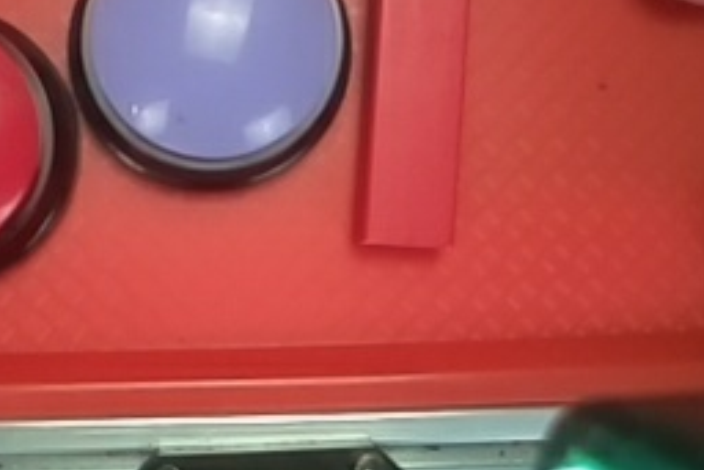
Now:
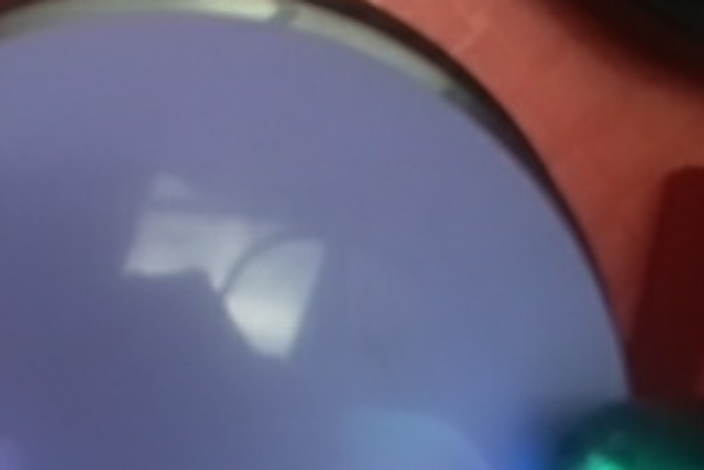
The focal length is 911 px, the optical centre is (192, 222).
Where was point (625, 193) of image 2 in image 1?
out of view
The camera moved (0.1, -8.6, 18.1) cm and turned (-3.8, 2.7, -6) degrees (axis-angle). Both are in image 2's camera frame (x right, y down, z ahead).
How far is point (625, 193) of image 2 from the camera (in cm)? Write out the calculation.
Match in image 1: out of view, so can't triangulate
Depth ≈ 9.1 cm
